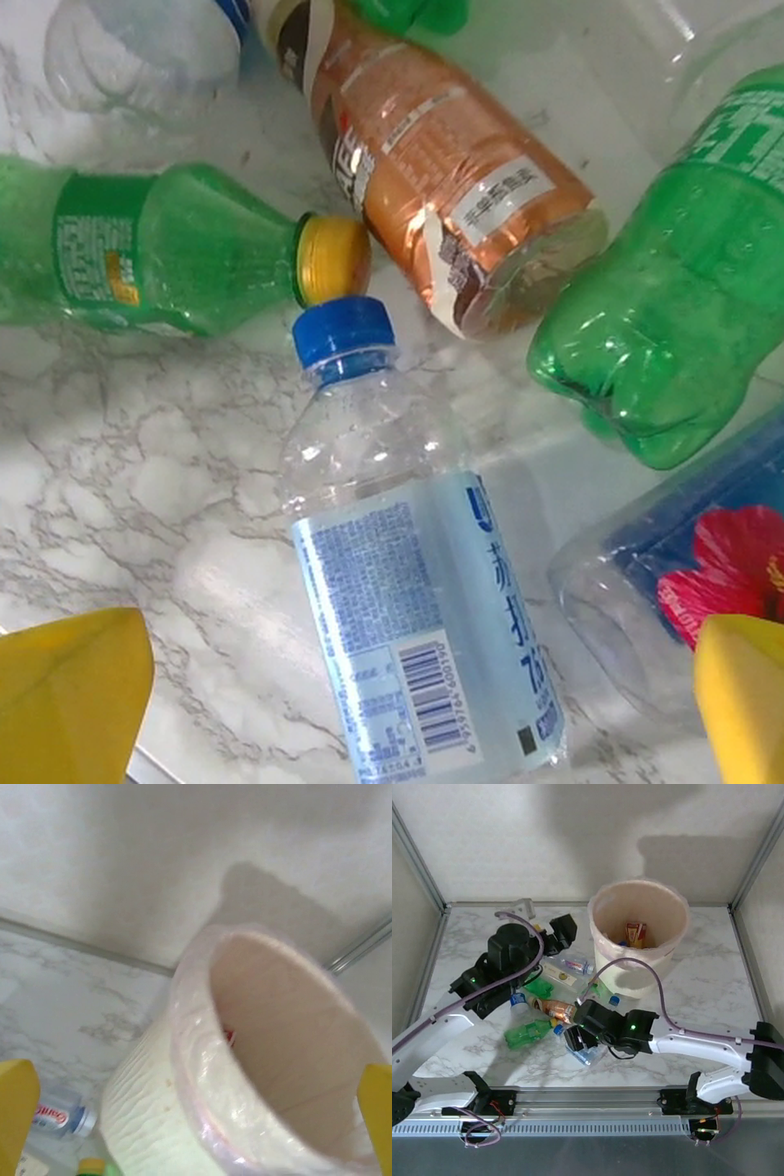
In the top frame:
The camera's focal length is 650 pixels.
Check whether the copper-orange bottle at (x=436, y=162) sits less than 13 inches away from the jaw tips.
Answer:
Yes.
the move, not forward, that aims the claw at the green Sprite bottle at (x=733, y=212)? Reply in plain English.
Answer:
You'd go 3.2 inches to the right and 1.8 inches up.
Should the hand be moved left or right to match up with the yellow-capped green bottle at (x=127, y=247)? Reply in plain English.
Answer:
That's left.
Relative to my fingertips, how far to the side is the Fiji bottle at (x=762, y=540)? Reply in plain English.
Answer:
Should be 3.3 inches to the right.
Across and up/down, how far is the blue cap at (x=344, y=332) from where the TCP is pointing? Reply in plain English.
Answer:
The move is 1.0 inches to the left and 0.3 inches up.
How far ahead, along the approach direction, is the Fiji bottle at (x=762, y=540) from the gripper fingers? Reply in plain English.
Answer:
Roughly 2.3 inches ahead of the tips.
How far is the green Sprite bottle at (x=733, y=212) from me, looking through this camera? Reply in plain English.
Answer:
I'd say 6.6 inches.
